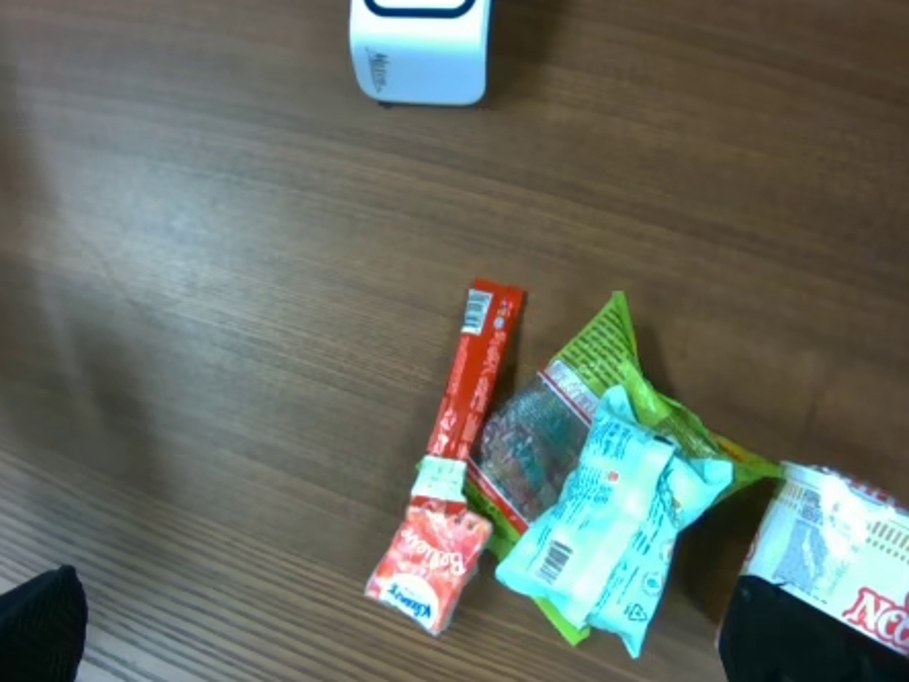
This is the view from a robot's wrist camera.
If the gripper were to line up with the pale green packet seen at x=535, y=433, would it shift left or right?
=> right
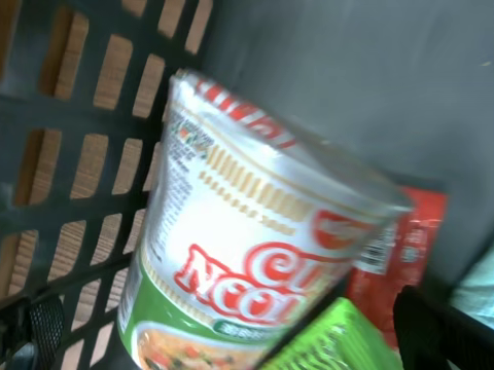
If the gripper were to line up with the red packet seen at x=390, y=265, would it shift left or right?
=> right
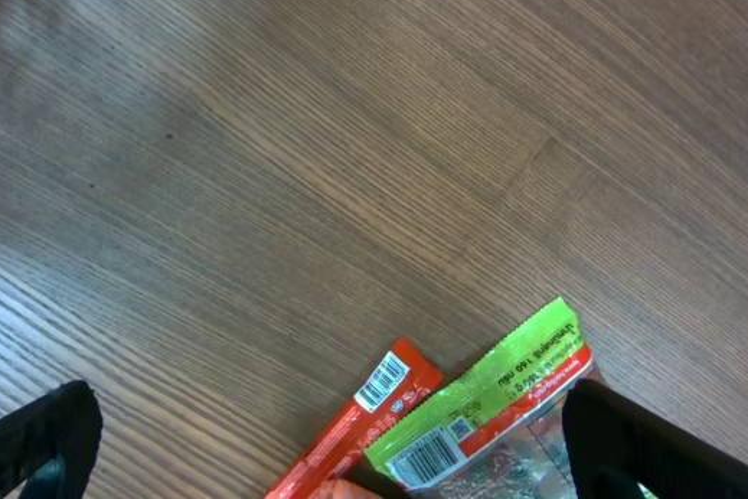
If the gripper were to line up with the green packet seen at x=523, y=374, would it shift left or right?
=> right
